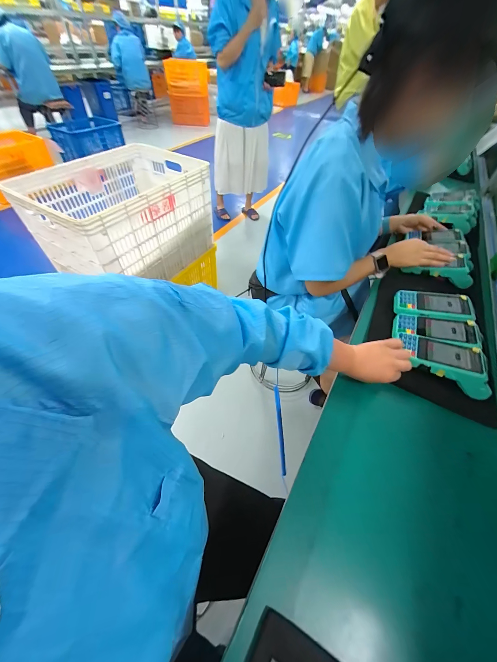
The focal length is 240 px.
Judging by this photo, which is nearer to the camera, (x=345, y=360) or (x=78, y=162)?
(x=345, y=360)

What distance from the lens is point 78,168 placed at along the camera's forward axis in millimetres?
1054

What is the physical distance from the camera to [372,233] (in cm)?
62.4

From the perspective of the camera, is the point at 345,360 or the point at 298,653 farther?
the point at 345,360

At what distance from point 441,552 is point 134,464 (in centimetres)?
44.1

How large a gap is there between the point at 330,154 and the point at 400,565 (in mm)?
727

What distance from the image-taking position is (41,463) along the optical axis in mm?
130

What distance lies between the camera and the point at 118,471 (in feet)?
0.555

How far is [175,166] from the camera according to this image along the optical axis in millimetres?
1186

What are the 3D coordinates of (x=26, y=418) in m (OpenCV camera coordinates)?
(-0.116, 0.046, 0.127)

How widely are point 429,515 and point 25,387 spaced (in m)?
0.521

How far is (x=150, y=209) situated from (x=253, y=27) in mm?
1347

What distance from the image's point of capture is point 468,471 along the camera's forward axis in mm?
384

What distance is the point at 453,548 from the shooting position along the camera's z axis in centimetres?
33.8

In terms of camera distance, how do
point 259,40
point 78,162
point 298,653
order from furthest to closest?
point 259,40, point 78,162, point 298,653

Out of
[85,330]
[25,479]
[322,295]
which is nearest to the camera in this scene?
[25,479]

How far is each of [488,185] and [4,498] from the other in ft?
5.581

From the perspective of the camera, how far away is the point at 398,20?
385mm

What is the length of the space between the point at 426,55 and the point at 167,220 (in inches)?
35.14

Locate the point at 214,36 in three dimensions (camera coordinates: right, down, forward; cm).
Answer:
(-19.1, -164.9, 135.8)

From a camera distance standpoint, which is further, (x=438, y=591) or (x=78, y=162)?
(x=78, y=162)

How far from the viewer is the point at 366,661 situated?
27.4cm

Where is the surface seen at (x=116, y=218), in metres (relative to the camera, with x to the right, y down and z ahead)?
(-0.447, -0.380, 0.823)
